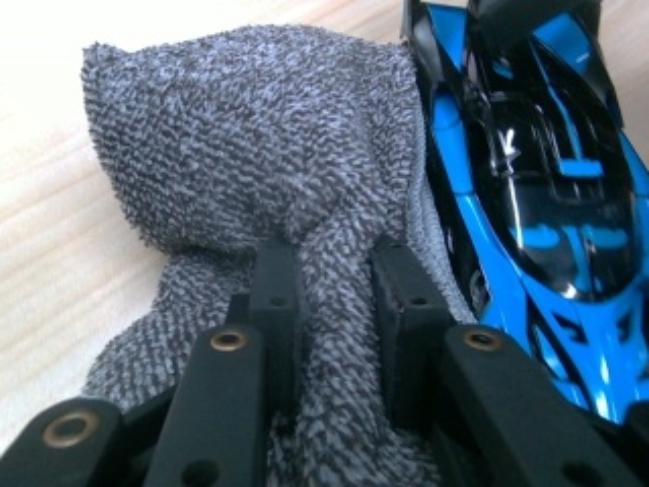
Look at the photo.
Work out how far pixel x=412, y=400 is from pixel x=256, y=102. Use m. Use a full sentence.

The distance from pixel x=412, y=400 to pixel x=256, y=102 is 0.063 m.

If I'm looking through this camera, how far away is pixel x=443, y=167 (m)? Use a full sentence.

In camera coordinates, pixel x=443, y=167 has a depth of 0.128 m.

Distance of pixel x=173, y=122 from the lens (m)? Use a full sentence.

From the lens, pixel x=173, y=122 is about 0.087 m away.

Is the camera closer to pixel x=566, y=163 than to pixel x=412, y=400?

No.

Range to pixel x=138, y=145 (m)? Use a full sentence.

Pixel x=138, y=145 lies at roughly 0.088 m from the camera.

